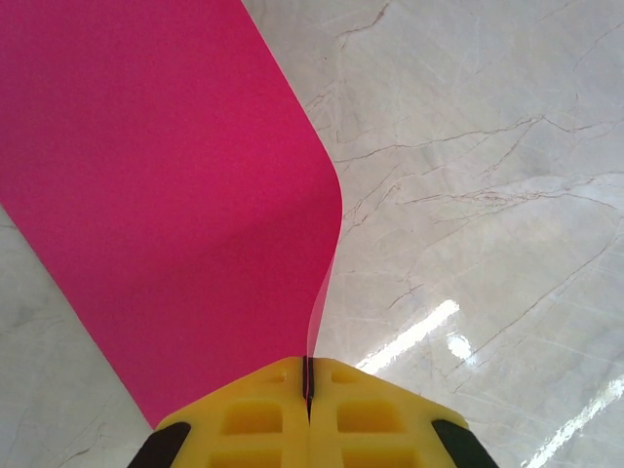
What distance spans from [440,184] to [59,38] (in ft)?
0.50

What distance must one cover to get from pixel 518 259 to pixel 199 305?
137mm

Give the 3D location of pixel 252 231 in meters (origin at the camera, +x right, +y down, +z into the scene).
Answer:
(-0.020, -0.001, 0.142)

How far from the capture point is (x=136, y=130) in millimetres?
133

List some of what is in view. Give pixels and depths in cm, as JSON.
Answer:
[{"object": "sheet", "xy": [166, 195], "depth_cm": 13.5}]

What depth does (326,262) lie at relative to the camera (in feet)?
0.49

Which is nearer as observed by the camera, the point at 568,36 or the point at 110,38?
the point at 110,38

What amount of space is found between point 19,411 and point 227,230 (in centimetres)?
8.8

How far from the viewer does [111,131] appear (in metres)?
0.13

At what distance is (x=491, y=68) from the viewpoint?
0.566 ft

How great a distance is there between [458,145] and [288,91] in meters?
0.08

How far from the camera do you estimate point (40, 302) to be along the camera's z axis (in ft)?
0.41

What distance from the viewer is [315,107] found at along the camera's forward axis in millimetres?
151

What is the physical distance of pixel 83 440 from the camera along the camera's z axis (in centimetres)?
12.5

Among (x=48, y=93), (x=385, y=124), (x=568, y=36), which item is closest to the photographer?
(x=48, y=93)

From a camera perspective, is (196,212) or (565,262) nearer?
(196,212)

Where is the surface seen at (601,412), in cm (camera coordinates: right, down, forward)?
(13.5, 8.1, 17.3)

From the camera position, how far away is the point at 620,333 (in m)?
0.18
